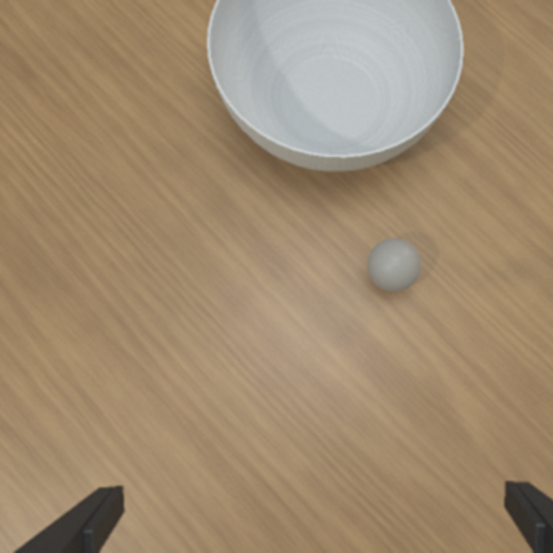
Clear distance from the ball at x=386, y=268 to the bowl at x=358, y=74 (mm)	54
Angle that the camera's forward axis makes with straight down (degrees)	14
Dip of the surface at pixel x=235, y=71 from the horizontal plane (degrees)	54
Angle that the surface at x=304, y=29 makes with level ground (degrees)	39
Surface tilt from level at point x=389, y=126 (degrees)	36
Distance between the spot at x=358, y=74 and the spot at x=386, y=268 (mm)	182
